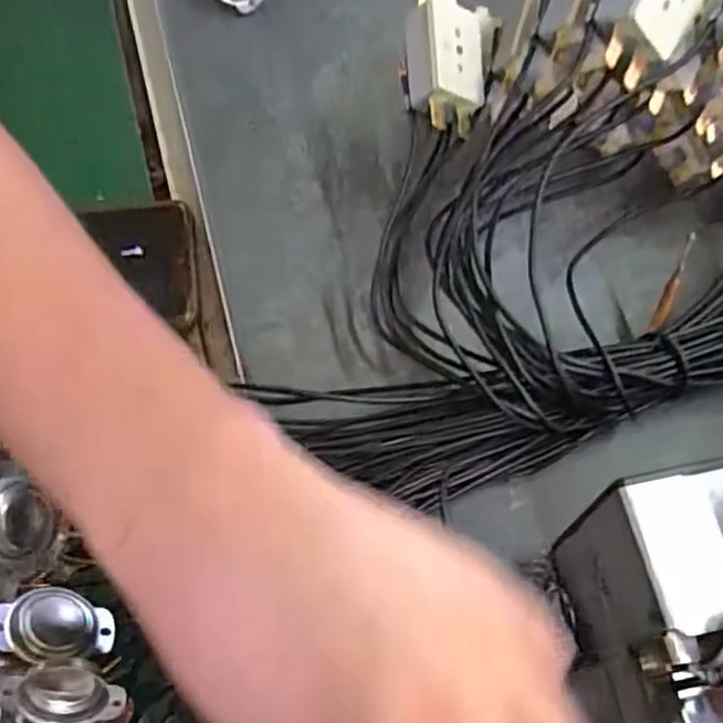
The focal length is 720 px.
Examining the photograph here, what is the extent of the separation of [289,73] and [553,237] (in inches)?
6.44

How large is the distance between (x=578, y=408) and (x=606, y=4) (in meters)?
0.139

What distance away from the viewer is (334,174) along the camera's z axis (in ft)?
1.278

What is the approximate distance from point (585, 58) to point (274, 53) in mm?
185

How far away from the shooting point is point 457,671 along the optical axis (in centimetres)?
15.8

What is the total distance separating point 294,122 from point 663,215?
0.189 meters

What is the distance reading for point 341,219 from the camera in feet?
1.237

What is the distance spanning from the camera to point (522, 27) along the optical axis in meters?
0.321

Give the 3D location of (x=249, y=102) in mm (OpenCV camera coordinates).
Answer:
(-59, -126, 406)

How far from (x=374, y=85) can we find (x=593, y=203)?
5.05 inches

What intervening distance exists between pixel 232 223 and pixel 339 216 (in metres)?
0.053

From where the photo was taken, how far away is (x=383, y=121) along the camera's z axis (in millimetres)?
401

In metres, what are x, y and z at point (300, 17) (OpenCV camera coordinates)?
(-0.035, -0.177, 0.439)

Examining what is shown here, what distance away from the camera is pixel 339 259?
1.193 ft

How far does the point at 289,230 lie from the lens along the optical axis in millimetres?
373

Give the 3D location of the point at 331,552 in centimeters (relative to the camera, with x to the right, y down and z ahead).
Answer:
(-0.7, 4.7, 16.8)

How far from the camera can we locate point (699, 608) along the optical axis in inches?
8.19

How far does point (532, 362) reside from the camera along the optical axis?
300mm
